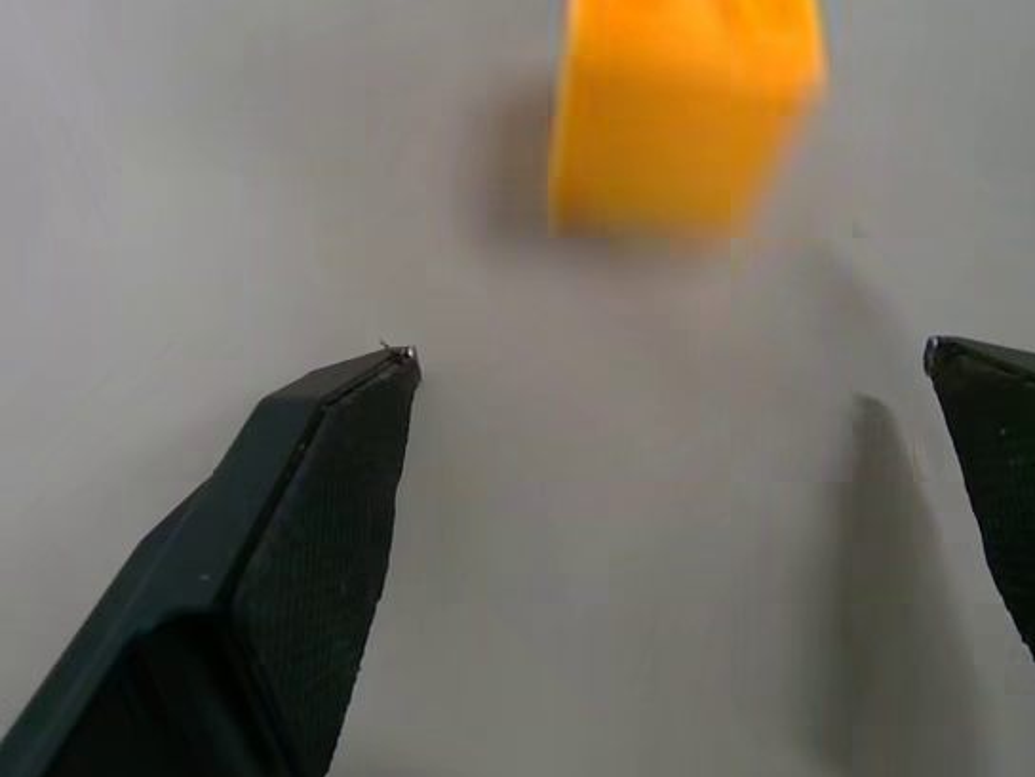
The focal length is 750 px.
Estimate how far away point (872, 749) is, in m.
0.091
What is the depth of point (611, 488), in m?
0.103
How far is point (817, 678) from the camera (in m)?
0.095
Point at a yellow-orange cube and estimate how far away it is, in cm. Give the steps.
Position in the image: (695, 48)
Endpoints: (566, 49), (823, 59)
Span in the image = √((823 - 566)² + (59 - 49)²) = 257 px
Actual span ≈ 3.3 cm
Depth = focal length · actual span / span in the image = 750 · 3.3 / 257 = 9.6 cm
